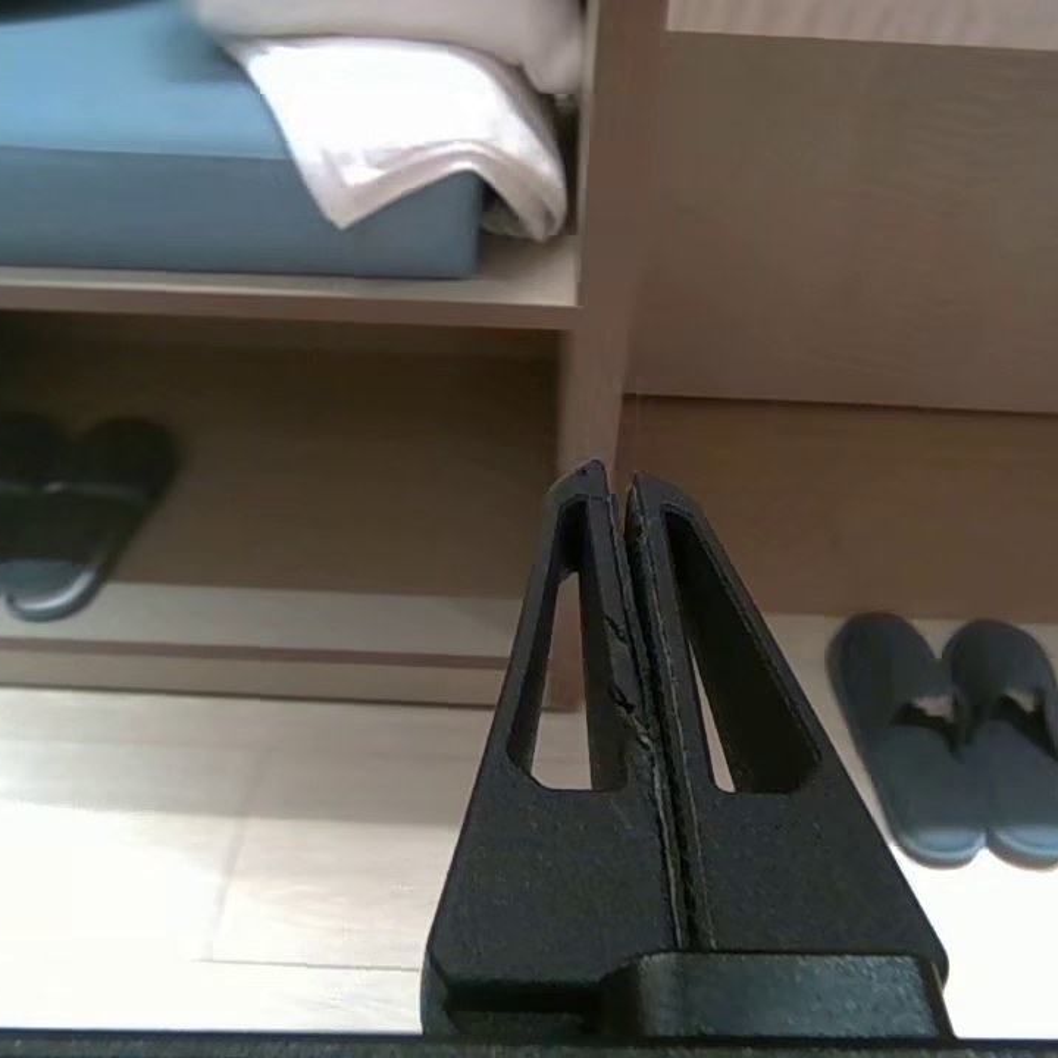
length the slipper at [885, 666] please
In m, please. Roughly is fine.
about 0.26 m
